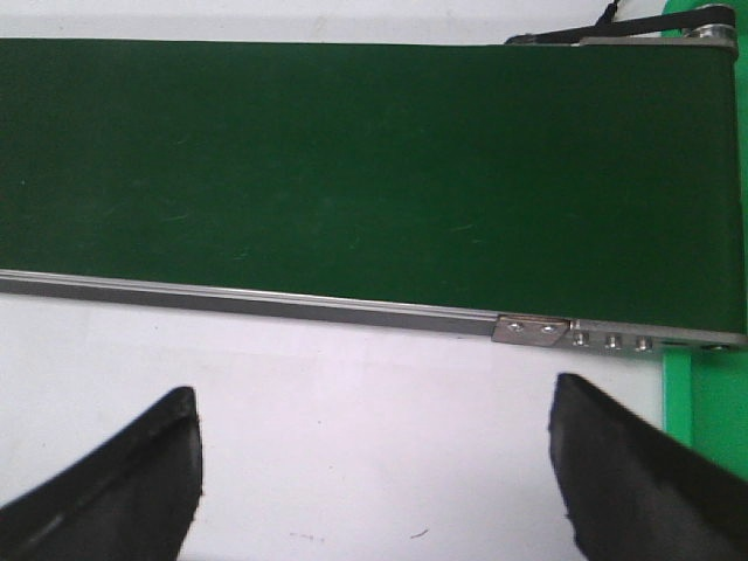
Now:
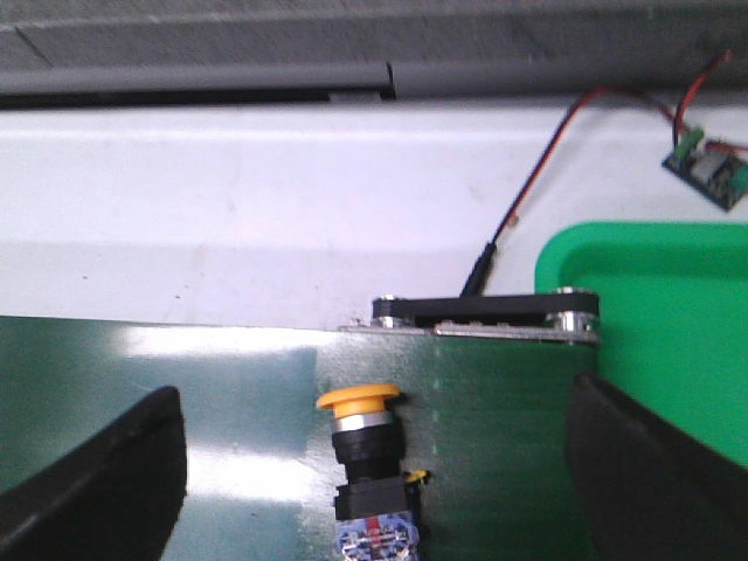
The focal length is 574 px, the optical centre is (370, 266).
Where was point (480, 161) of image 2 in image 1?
out of view
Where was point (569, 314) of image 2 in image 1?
[707, 27]
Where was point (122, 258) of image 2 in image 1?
[245, 29]
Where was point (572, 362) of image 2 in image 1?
[710, 65]
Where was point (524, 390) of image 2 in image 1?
[664, 90]
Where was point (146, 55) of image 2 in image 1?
out of view
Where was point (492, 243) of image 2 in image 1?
[614, 4]
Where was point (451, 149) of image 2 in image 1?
out of view
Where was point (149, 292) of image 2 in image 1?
hidden
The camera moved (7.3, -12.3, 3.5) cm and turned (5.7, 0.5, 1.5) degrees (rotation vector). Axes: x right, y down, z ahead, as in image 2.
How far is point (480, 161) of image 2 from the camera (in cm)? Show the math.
Match in image 1: out of view, so can't triangulate
Depth ~ 39.4 cm
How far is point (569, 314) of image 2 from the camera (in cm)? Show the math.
Match in image 1: (707, 27)
Lens distortion: small
Corrected for the turn = (707, 27) rotated by (-5.7, -0.5, -1.5) degrees = (683, 84)
Shift in y = 84 - 314 = -230 px
Pixels from centre = 84 - 266 = -182 px
Depth = (focal length * move down - pixels from centre * move ahead) / shift = (574 * (-12.3) - (-182) * 3.5) / (-230) = (-7060.2 - (-637)) / (-230) = -6423.2 / (-230) = 27.9 cm
